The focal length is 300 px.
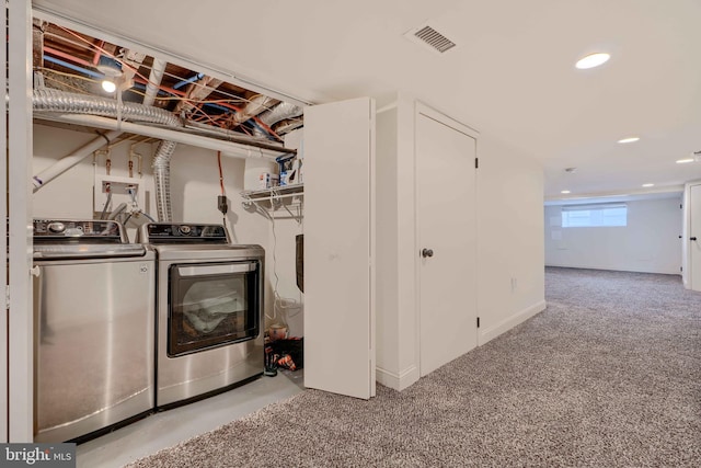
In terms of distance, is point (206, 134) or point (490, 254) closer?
point (206, 134)

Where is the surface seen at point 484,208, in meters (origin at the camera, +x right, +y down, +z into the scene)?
(1.34, -0.25, 3.00)

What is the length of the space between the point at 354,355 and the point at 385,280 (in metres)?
0.55

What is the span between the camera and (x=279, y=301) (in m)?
3.01

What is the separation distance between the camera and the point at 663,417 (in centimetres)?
175

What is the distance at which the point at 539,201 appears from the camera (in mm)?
4145

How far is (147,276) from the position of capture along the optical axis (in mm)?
1793

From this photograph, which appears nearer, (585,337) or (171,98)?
(171,98)

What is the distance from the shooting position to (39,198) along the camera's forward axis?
84.9 inches

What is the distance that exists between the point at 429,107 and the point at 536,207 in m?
2.62

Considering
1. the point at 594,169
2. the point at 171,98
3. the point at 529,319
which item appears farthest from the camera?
the point at 594,169

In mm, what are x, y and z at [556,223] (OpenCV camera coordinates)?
(6427, -341, 9359)

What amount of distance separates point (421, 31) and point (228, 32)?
0.95 metres

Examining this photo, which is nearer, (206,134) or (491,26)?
(491,26)

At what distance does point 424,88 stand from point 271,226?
1.98 meters

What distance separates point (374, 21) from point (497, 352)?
8.96ft

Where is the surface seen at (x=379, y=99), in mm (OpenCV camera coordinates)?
(211, -978, 2184)

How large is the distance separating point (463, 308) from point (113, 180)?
312cm

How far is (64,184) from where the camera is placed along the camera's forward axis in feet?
7.38

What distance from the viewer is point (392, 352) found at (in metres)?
2.09

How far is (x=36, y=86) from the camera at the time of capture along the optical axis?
6.01 feet

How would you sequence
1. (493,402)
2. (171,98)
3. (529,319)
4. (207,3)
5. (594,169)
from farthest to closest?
1. (594,169)
2. (529,319)
3. (171,98)
4. (493,402)
5. (207,3)

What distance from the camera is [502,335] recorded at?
3154 millimetres
